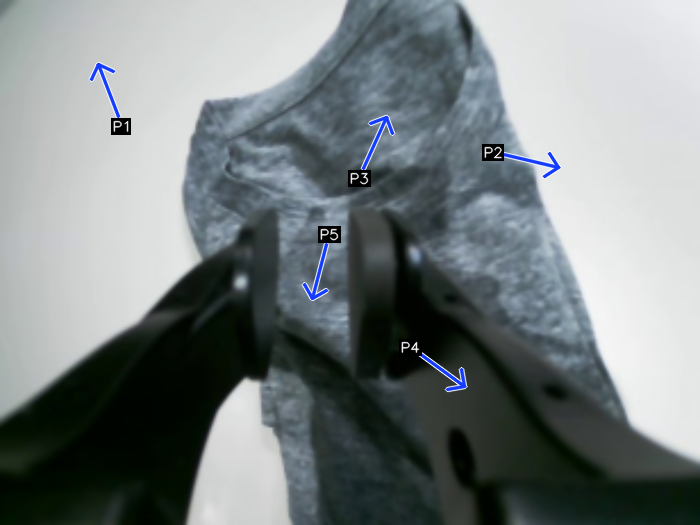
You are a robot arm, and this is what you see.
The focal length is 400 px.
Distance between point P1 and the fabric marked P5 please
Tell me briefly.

Approximately 0.260 m.

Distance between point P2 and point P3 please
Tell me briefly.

Best guess: 0.083 m.

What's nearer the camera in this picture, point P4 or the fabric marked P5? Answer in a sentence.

Pretty sure it's point P4.

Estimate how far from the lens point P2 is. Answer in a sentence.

It's roughly 0.178 m from the lens.

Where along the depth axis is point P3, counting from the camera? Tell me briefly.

Depth: 0.203 m.

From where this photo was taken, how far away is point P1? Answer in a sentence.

The depth is 0.290 m.

